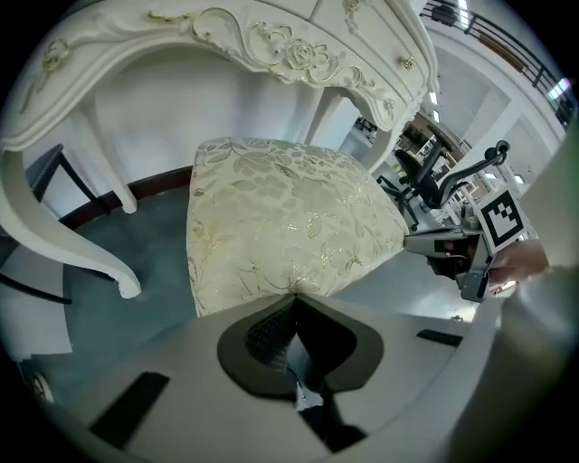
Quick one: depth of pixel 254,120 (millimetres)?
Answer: 507 millimetres
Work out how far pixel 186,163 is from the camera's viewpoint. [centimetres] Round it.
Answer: 48 centimetres
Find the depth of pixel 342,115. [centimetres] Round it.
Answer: 68 centimetres
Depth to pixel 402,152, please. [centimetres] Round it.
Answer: 82 centimetres
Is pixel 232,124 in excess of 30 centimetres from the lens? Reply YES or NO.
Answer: YES
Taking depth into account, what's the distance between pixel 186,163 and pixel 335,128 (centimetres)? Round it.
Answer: 89 centimetres
